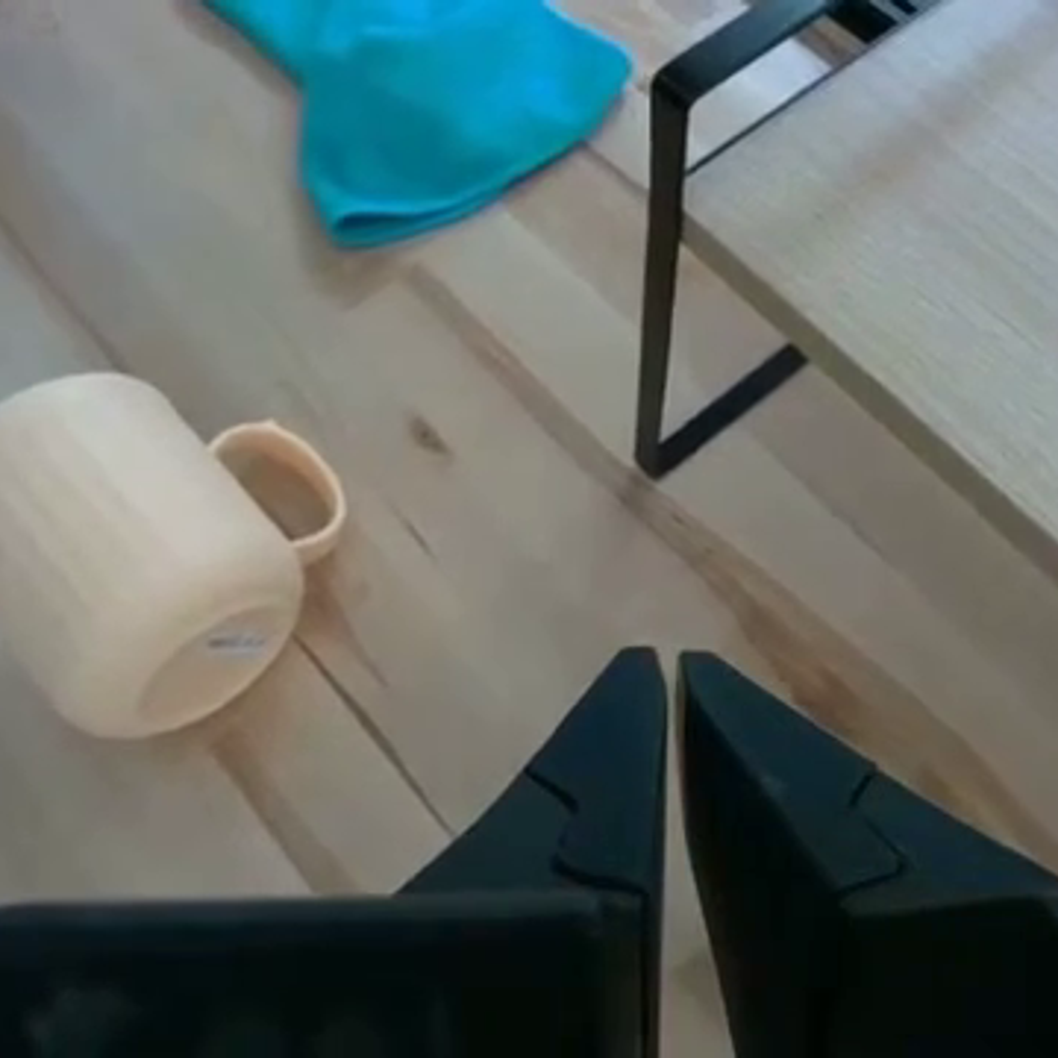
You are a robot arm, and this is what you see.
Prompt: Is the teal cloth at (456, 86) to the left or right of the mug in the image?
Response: right

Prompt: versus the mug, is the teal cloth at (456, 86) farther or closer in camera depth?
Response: farther

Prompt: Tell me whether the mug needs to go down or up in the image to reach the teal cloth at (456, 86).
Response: up

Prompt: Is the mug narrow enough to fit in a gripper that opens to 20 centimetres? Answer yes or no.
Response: yes

